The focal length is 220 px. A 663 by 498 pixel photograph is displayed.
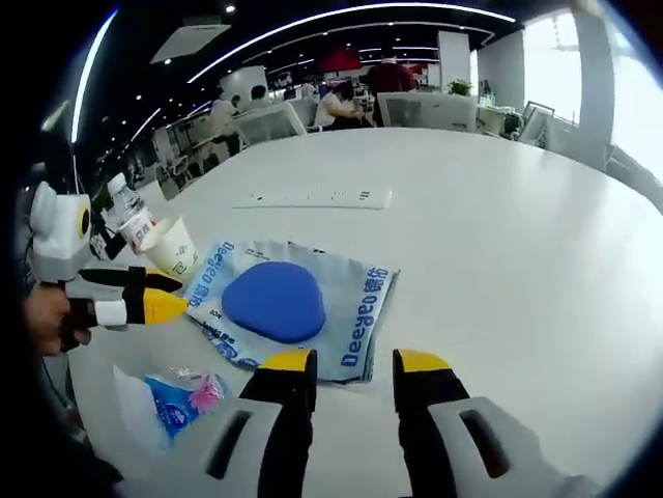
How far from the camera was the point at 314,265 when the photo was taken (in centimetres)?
23.3

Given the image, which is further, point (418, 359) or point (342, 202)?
point (342, 202)

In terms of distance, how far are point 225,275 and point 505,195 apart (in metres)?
0.458

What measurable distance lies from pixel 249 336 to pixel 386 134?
2.485 feet

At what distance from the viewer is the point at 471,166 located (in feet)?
1.374

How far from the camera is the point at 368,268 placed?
0.707 ft

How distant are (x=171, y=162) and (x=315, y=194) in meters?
4.499

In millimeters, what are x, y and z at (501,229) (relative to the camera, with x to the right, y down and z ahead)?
(211, -33, 250)

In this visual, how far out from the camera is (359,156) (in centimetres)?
52.3

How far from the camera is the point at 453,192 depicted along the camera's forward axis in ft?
1.098

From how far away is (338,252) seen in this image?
10.26 inches

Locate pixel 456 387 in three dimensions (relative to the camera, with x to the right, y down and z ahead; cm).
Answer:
(4.2, 5.2, 6.7)

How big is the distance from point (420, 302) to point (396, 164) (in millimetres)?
356

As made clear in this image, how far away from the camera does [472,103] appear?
0.649 meters

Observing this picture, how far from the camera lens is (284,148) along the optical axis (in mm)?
743

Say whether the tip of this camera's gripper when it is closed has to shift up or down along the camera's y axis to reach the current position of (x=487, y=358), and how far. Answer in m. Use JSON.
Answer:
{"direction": "down", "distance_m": 0.031}

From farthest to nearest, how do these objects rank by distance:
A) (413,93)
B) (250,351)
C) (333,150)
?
(413,93), (333,150), (250,351)

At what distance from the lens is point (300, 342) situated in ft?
0.564

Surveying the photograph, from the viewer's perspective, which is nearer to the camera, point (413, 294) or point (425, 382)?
point (425, 382)

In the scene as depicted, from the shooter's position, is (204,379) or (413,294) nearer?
(204,379)

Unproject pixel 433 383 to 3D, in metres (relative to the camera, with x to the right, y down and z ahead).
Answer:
(0.034, 0.052, 0.072)

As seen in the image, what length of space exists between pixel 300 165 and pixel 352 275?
42.3 centimetres

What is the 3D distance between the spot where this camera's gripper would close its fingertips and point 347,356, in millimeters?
40

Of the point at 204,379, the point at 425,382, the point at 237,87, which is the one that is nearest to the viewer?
the point at 425,382

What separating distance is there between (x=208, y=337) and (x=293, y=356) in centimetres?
15.5

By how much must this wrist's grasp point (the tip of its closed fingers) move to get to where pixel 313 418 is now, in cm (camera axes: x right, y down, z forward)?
(-3.8, 6.7, 0.1)

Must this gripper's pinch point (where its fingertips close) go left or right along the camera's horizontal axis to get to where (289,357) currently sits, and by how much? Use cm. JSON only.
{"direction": "left", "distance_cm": 3.9}
